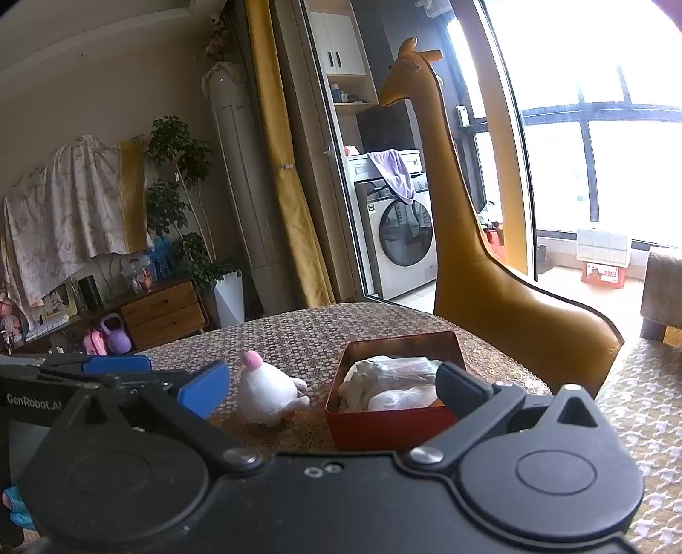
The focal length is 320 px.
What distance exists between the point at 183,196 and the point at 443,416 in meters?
2.088

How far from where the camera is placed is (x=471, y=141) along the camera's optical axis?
2.532 meters

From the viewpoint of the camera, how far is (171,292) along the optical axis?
5.940 ft

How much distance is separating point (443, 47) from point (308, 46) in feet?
5.289

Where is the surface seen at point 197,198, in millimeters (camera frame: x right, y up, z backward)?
(-929, 634, -1937)

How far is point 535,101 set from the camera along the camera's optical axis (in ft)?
5.931

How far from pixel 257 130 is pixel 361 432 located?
1941 millimetres

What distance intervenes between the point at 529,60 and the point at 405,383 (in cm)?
276.3

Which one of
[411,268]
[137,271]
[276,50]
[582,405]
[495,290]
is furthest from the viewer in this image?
[411,268]

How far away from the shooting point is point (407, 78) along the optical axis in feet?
2.642

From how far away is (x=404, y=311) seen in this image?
0.756 meters

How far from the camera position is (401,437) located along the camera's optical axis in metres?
0.350

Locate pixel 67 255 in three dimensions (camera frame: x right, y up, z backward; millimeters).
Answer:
(-1814, 246, -1567)

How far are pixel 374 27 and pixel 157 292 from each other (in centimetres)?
264.7

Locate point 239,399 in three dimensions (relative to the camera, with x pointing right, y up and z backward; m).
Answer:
(-0.142, -0.159, -0.439)

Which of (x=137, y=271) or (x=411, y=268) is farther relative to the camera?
(x=411, y=268)

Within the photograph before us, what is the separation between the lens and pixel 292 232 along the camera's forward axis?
1.873 meters

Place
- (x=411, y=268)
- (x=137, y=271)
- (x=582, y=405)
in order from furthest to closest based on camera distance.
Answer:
1. (x=411, y=268)
2. (x=137, y=271)
3. (x=582, y=405)

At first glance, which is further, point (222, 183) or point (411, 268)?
point (411, 268)

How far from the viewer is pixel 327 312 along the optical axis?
86.1 cm

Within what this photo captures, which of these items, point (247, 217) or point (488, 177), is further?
point (488, 177)

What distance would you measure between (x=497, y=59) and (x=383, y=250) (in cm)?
148.4

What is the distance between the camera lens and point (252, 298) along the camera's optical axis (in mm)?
2257
